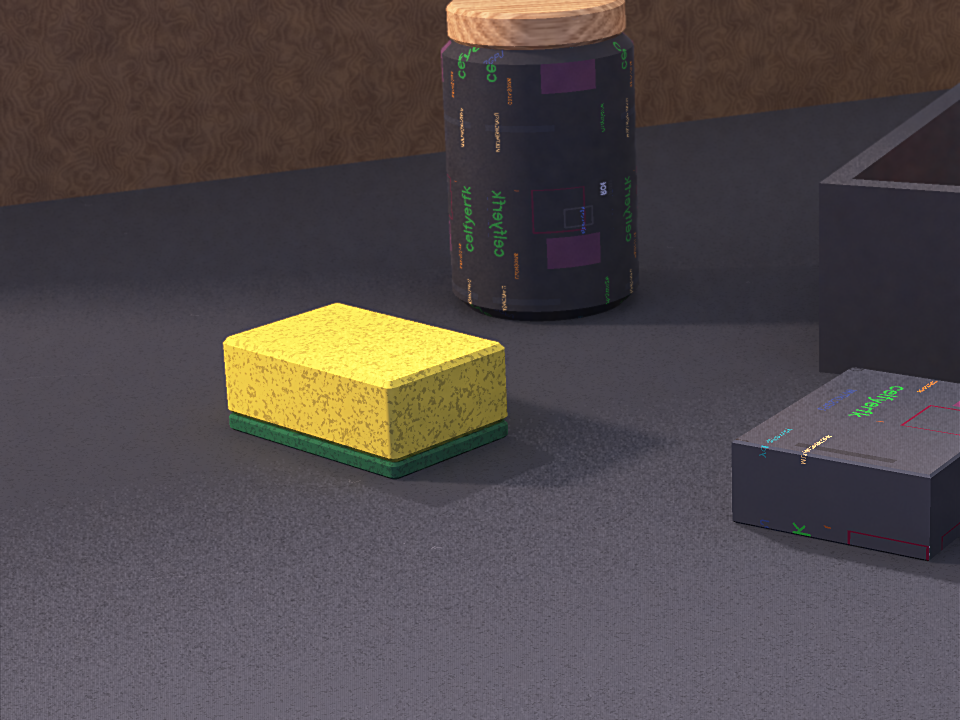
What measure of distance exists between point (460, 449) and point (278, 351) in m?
0.075

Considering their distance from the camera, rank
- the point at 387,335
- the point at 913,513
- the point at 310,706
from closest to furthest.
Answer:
1. the point at 310,706
2. the point at 913,513
3. the point at 387,335

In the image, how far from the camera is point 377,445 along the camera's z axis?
815 mm

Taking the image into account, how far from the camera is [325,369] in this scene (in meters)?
0.826

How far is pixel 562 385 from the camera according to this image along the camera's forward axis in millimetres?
906

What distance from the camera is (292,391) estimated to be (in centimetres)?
84.1

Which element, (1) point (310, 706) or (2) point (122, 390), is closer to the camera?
(1) point (310, 706)

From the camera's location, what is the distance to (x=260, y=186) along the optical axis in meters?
1.247

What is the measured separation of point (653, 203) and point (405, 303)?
0.200 m

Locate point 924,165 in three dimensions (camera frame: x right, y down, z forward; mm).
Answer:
(185, -81, 979)

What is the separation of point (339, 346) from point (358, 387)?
3.6 cm

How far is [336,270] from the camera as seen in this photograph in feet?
3.543

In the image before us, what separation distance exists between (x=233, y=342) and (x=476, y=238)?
0.159m

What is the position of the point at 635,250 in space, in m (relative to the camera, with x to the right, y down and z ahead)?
(0.066, -0.047, 1.002)

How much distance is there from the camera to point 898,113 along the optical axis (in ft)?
4.439

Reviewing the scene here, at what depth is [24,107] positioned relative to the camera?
1219 millimetres

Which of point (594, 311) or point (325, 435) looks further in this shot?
point (594, 311)

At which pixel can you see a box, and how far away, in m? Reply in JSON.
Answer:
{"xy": [857, 465], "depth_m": 0.730}
